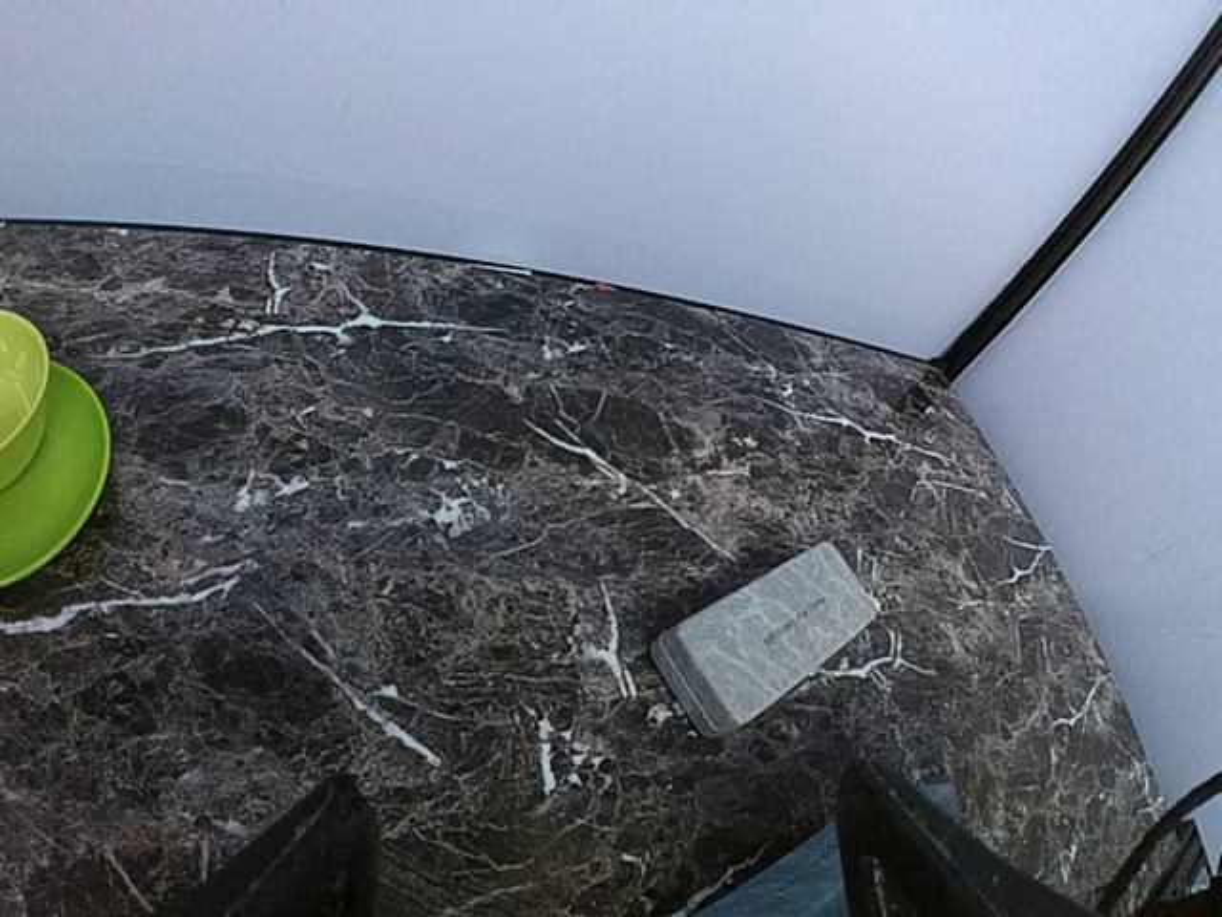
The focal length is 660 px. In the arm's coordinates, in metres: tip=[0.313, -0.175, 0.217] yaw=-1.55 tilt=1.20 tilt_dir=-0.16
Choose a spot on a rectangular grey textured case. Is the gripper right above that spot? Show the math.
Rectangular grey textured case: at (745, 650)
Where the gripper would land: (406, 889)
Gap right in the image ≈ 0.163 m
Gap up in the image ≈ 0.134 m
Image right, in the arm's axes = (cos(yaw), sin(yaw)) = (cos(-1.55), sin(-1.55)) = (0.021, -1.000)
Image up, in the arm's axes = (-sin(yaw), cos(yaw)) = (1.000, 0.021)
Move = gap right × image right + gap up × image up = 0.163 × (0.021, -1.000) + 0.134 × (1.000, 0.021) = (0.137, -0.160) m
New position = tip + move = (0.313, -0.175) + (0.137, -0.160) = (0.450, -0.335) m
Length of the move = √(0.137² + (-0.160)²) = 0.211 m
Lined up (within 0.02 m)? 0.211 ≥ 0.02, so no
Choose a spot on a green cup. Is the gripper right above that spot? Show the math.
Green cup: at (31, 392)
Where the gripper would land: (406, 889)
Gap right in the image ≈ -0.244 m
Gap up in the image ≈ 0.174 m
Image right, in the arm's axes = (cos(yaw), sin(yaw)) = (cos(-1.55), sin(-1.55)) = (0.021, -1.000)
Image up, in the arm's axes = (-sin(yaw), cos(yaw)) = (1.000, 0.021)
Move = gap right × image right + gap up × image up = -0.244 × (0.021, -1.000) + 0.174 × (1.000, 0.021) = (0.169, 0.248) m
New position = tip + move = (0.313, -0.175) + (0.169, 0.248) = (0.482, 0.073) m
Length of the move = √(0.169² + 0.248²) = 0.300 m
Lined up (within 0.02 m)? 0.300 ≥ 0.02, so no
